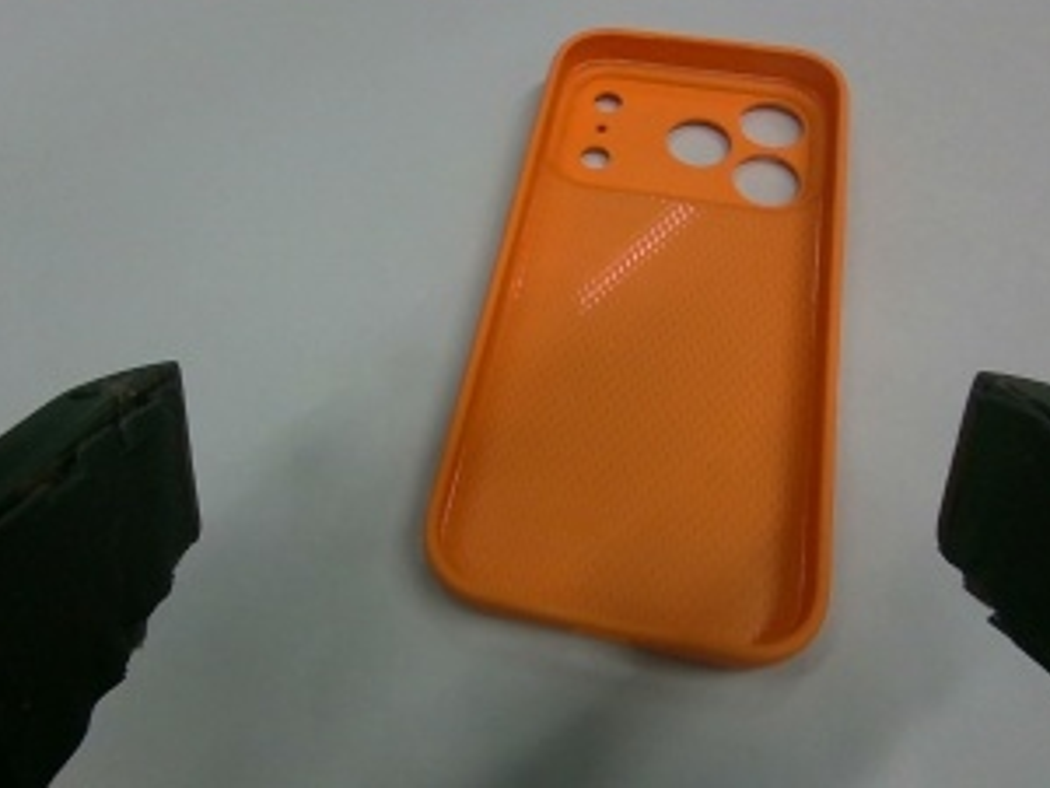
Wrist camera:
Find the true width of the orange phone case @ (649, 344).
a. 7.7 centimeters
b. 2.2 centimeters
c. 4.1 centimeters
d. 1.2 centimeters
a
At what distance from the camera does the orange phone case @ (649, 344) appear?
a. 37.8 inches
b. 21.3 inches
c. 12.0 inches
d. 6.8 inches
d
